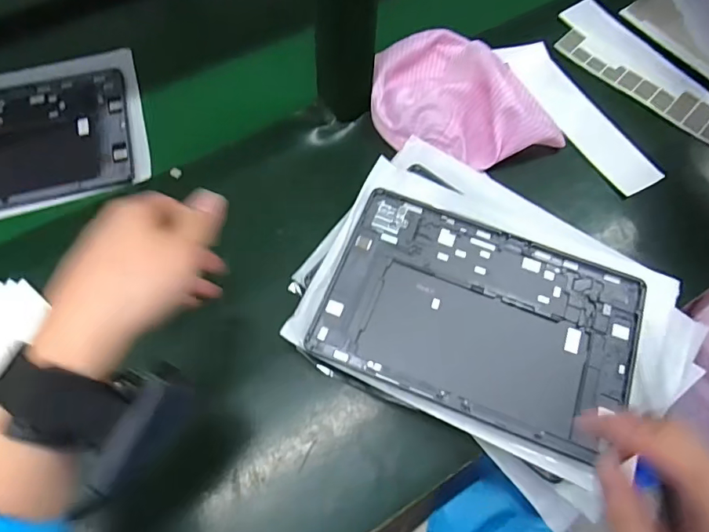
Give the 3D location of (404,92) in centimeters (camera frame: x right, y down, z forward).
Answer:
(5.5, -19.1, 52.5)

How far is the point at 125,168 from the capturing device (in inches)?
20.01

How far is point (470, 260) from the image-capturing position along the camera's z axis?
431 mm

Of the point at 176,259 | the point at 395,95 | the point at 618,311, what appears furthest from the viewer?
the point at 395,95

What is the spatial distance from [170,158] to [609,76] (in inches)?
21.62

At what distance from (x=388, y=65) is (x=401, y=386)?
33.9 cm

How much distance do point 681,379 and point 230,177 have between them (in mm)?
466

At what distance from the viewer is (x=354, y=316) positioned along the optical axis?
0.41 metres

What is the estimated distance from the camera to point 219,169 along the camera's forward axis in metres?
0.51

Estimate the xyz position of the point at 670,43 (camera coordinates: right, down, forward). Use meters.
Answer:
(0.417, -0.293, 0.629)

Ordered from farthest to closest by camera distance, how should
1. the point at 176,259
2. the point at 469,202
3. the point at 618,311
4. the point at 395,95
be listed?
the point at 395,95 > the point at 469,202 > the point at 618,311 > the point at 176,259

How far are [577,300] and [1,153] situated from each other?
60.4 centimetres

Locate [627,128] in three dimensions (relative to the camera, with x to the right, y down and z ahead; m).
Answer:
(0.320, -0.162, 0.560)

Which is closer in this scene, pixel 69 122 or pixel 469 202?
pixel 469 202

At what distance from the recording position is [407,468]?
1.272ft

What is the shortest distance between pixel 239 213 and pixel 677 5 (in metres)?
0.65

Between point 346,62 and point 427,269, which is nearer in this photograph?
point 427,269

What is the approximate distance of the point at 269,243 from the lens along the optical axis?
467 mm

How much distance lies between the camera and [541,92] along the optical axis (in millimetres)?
602

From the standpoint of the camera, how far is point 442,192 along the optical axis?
1.519ft

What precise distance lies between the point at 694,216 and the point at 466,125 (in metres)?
0.28

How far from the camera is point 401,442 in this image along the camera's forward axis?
39.3cm

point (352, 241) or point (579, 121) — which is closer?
point (352, 241)
